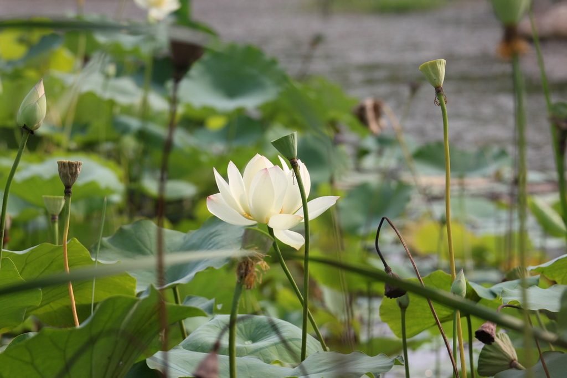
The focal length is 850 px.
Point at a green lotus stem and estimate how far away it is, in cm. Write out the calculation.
Position in the image: (304, 261)
Edges: (296, 159), (304, 358)
Apparent size = √((304 − 296)² + (358 − 159)²) = 199 px
Actual size ≈ 32.8 cm
Distance = focal length × actual size ÷ apparent size = 850 × 32.8 ÷ 199 = 140.1 cm
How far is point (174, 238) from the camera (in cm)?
184.4
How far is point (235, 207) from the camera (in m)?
1.500
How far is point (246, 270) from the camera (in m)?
1.215
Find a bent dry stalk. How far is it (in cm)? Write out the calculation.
Position in the image: (68, 182)
Edges: (67, 160), (75, 326)
Apparent size = √((75 − 67)² + (326 − 160)²) = 166 px
Actual size ≈ 27.6 cm
Distance = focal length × actual size ÷ apparent size = 850 × 27.6 ÷ 166 = 141.3 cm
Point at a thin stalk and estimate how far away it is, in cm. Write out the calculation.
Position in the image: (521, 177)
Edges: (516, 52), (527, 358)
Apparent size = √((527 − 516)² + (358 − 52)²) = 306 px
Actual size ≈ 42.4 cm
Distance = focal length × actual size ÷ apparent size = 850 × 42.4 ÷ 306 = 117.8 cm
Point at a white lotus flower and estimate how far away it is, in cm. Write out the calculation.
Position in the image: (266, 198)
Edges: (218, 188), (334, 204)
Apparent size = √((334 − 218)² + (204 − 188)²) = 117 px
Actual size ≈ 20.4 cm
Distance = focal length × actual size ÷ apparent size = 850 × 20.4 ÷ 117 = 148.2 cm
